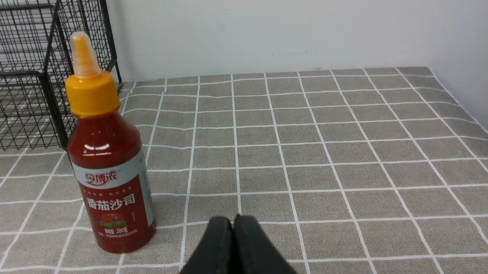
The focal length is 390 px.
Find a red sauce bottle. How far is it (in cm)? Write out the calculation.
Position in the image: (110, 167)
Opposite edges: (67, 153), (138, 130)
Apparent size = √((138 − 67)² + (153 − 130)²) = 75 px
Real size ≈ 5.2 cm
Distance from the camera = focal length × real size ÷ apparent size = 390 × 5.2 ÷ 75 = 27.0 cm
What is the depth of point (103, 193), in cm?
28.9
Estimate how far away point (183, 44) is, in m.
0.568
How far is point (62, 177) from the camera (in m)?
0.411
